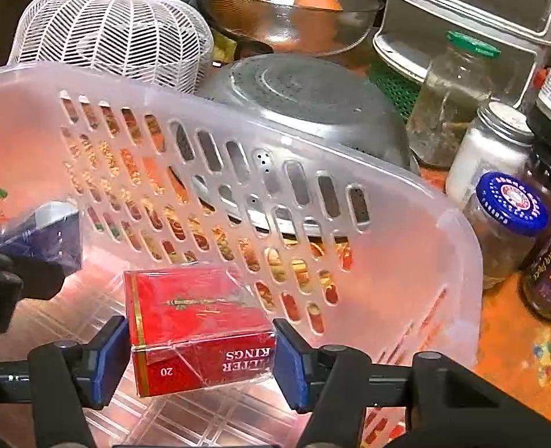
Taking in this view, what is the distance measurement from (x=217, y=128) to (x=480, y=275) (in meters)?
0.142

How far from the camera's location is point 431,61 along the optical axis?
1.516 feet

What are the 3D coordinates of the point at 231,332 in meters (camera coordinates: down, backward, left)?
(0.032, -0.125, 0.013)

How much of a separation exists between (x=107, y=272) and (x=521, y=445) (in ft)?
0.901

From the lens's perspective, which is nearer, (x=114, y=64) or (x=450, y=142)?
(x=114, y=64)

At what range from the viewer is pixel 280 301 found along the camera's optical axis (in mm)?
252

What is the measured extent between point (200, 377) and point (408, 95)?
1.552 feet

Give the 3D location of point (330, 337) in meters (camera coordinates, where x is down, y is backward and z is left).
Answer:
(0.066, -0.248, -0.034)

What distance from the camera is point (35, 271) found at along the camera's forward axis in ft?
0.539

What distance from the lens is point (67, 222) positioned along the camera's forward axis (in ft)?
0.602

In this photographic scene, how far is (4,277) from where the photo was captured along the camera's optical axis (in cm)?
11.4

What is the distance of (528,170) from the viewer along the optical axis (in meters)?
0.324

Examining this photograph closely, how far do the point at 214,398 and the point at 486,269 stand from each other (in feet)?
0.752

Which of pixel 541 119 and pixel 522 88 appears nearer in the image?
pixel 541 119

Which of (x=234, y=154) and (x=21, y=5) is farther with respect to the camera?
(x=21, y=5)

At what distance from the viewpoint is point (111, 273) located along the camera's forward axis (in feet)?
0.919

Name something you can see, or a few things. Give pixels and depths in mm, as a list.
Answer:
- red cigarette pack [197,330]: 125 mm

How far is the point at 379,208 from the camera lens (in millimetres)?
199
